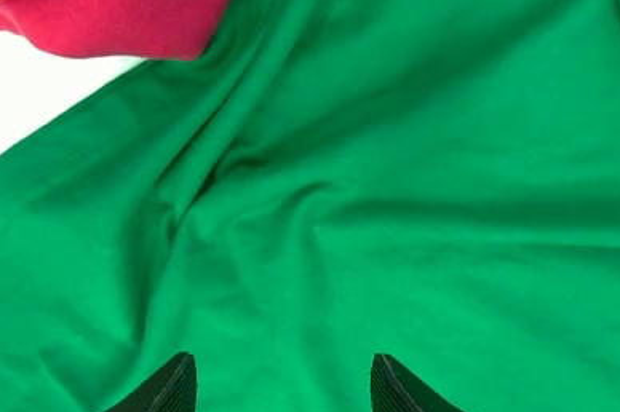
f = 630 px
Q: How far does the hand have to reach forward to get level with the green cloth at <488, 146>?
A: approximately 117 millimeters
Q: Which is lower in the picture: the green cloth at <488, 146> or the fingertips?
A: the fingertips
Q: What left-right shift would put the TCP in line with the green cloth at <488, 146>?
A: 79 millimeters to the right
